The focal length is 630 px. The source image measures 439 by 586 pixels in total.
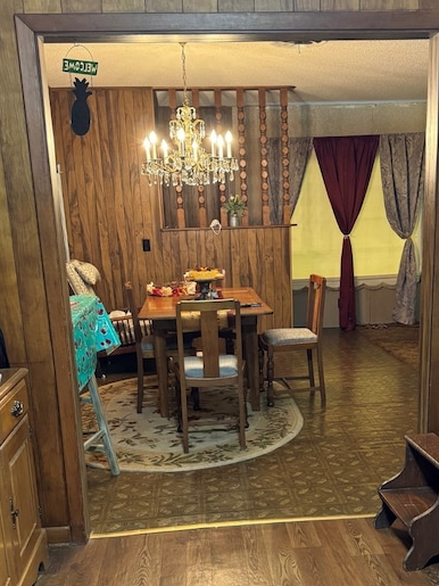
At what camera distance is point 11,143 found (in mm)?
2564

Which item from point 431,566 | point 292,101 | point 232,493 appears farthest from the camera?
point 292,101

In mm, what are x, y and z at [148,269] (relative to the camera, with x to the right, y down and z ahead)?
(-701, -223, 6411)

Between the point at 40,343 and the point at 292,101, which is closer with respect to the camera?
the point at 40,343

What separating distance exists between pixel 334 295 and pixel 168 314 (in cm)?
367

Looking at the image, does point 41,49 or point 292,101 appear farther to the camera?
point 292,101

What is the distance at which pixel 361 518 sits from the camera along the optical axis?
282 cm

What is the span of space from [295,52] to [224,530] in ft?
11.8

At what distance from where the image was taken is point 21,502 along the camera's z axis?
7.59ft

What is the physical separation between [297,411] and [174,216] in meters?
2.97

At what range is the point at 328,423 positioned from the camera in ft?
13.7

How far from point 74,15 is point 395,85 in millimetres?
4510

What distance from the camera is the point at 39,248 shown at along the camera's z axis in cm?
261

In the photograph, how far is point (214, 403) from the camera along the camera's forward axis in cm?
474

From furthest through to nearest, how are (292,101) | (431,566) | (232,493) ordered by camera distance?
(292,101) → (232,493) → (431,566)

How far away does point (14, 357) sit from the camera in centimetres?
265

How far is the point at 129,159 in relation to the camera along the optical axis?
631cm

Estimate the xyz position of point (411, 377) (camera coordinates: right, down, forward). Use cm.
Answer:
(161, 71, 518)

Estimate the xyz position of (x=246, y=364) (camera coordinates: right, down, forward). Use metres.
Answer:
(0.20, 0.54, 4.66)

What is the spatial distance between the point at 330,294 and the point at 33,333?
5.30 meters

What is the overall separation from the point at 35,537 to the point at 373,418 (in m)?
2.52

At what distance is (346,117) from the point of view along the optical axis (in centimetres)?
733

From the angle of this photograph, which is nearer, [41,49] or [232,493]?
[41,49]
